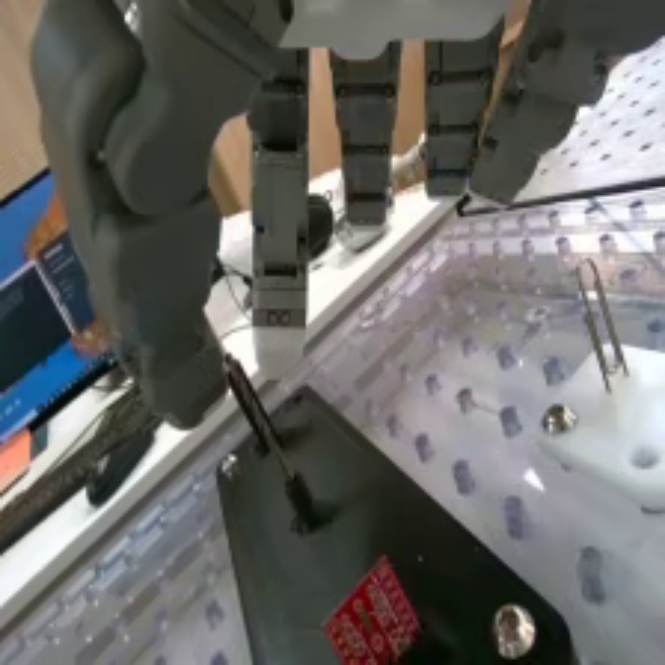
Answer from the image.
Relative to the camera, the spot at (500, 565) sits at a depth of 10.5 centimeters.
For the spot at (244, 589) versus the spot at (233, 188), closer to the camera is the spot at (244, 589).
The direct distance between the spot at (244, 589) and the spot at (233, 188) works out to 242.3 centimeters.
